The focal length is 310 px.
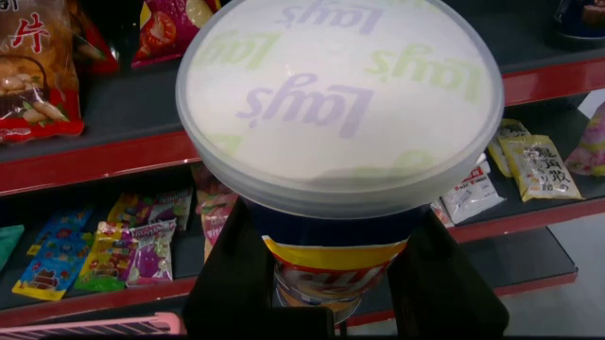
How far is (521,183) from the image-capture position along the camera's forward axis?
73.6 cm

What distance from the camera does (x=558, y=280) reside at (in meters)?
1.014

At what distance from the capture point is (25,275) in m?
0.741

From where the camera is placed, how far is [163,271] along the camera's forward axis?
2.221 feet

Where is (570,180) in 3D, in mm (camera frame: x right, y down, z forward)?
(636, 10, 731)

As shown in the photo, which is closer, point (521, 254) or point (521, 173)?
point (521, 173)

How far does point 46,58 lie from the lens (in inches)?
14.99

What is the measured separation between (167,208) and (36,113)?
0.452m

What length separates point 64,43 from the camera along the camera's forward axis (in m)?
0.402

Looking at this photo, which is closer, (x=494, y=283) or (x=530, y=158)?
(x=530, y=158)

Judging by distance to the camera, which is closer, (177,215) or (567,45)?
(567,45)

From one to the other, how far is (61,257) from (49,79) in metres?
0.568

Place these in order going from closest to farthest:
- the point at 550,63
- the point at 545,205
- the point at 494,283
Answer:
the point at 550,63
the point at 545,205
the point at 494,283

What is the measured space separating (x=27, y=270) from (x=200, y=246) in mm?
435

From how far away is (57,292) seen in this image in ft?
2.364

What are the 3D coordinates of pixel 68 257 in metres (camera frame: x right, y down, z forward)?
(-0.577, 0.199, 0.751)

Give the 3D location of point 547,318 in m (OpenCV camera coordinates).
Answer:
(0.811, 0.473, 1.023)

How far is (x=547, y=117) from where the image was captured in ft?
2.821

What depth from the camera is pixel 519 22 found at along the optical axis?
43.1 centimetres

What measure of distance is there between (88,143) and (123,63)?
0.187 metres

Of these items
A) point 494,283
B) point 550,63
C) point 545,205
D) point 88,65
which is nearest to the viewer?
point 550,63

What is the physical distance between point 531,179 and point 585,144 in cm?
13.8
